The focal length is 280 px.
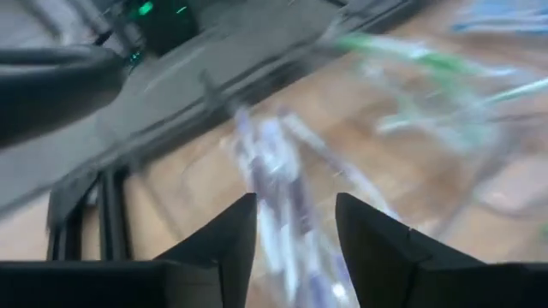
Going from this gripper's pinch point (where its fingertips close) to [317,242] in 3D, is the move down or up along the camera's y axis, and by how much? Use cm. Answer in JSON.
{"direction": "down", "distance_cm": 4.6}

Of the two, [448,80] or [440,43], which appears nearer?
[448,80]

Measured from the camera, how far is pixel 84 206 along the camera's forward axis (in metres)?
0.30

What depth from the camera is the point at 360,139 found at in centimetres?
27.3

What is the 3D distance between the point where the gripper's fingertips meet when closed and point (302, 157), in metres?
0.17

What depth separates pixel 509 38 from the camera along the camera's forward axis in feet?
0.98

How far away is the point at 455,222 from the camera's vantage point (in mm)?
204

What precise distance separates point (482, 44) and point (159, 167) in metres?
0.39

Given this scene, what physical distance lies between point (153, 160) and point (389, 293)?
12.56 inches

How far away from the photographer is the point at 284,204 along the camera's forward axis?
0.24 metres

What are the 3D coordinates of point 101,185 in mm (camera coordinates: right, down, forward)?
(-194, 32, 306)

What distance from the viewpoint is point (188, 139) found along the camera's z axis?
0.34 m

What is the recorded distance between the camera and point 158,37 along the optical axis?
2.51 meters

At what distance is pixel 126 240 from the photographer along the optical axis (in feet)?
0.88

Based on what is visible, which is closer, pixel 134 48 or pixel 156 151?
pixel 156 151

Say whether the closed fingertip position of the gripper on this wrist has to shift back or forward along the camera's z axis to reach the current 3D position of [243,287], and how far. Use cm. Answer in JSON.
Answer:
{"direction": "back", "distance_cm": 3.0}

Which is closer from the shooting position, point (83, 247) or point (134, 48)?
point (83, 247)

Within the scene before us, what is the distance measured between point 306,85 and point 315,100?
32mm

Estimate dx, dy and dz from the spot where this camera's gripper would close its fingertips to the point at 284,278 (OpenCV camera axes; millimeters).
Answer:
(-4, 68, 88)

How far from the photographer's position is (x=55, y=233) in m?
0.28

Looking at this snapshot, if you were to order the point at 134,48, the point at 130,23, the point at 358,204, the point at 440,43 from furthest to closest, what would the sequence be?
the point at 134,48
the point at 130,23
the point at 440,43
the point at 358,204

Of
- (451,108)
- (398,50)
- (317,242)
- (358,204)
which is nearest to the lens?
(358,204)

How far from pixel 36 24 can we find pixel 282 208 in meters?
3.83

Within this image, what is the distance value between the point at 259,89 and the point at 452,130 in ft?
0.70

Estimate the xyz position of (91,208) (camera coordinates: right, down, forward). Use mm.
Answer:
(-199, 56, 296)

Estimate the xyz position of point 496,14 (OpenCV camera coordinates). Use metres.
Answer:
(0.247, -0.160, 0.307)

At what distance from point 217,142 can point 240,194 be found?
3.27 inches
